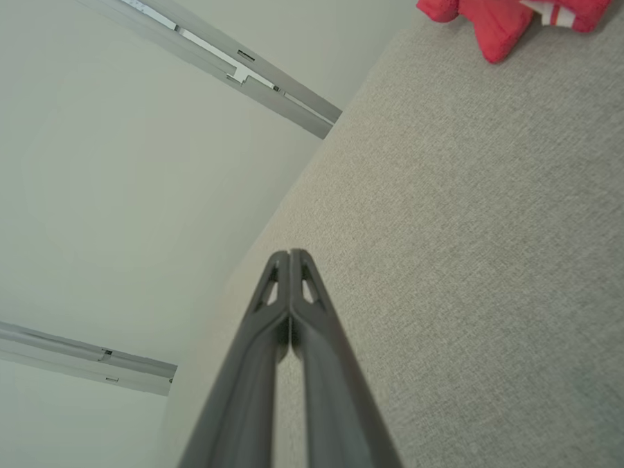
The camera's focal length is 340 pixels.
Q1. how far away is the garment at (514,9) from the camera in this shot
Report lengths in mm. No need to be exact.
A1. Approximately 212 mm.

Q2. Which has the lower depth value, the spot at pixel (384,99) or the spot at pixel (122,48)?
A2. The spot at pixel (384,99).

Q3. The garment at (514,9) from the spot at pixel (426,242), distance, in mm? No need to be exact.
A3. Approximately 150 mm.

